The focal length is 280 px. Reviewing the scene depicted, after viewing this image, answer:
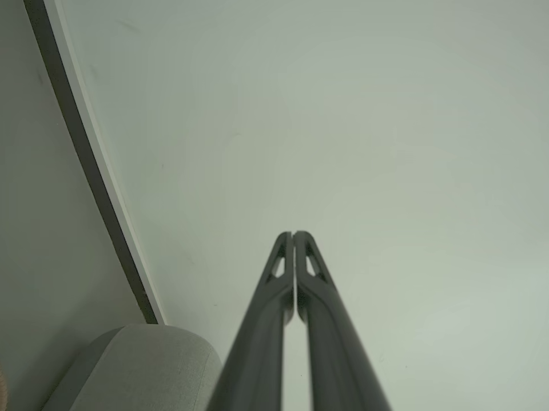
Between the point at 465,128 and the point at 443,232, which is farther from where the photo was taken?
the point at 443,232

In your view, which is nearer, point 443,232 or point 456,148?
point 456,148

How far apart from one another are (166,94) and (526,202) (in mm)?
880

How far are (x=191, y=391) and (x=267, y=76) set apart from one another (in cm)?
66.7

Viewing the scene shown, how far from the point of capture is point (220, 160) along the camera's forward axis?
0.661 m

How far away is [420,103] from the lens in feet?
1.867

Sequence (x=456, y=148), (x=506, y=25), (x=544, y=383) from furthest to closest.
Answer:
(x=544, y=383) → (x=456, y=148) → (x=506, y=25)

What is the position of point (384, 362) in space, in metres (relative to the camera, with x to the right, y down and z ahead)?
(0.407, 0.584, 0.977)

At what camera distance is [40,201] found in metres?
0.574

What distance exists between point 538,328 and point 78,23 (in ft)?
4.928

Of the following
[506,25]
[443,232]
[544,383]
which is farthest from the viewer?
[544,383]

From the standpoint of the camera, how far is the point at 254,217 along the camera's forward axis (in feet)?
2.388

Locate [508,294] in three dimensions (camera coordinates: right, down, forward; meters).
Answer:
(0.712, 0.270, 0.783)

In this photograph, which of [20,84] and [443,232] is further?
[443,232]

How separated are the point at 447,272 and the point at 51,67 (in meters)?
1.083

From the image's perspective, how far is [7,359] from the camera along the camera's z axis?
0.488 m

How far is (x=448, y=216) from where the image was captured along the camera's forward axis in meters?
0.684

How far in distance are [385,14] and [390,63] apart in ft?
0.273

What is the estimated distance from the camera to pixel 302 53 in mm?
545

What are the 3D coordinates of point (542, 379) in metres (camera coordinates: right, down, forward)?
(1.062, 0.690, 0.970)

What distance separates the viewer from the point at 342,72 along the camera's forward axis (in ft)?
1.821

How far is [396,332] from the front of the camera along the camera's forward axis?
0.899 m

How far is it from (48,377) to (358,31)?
94.2 cm
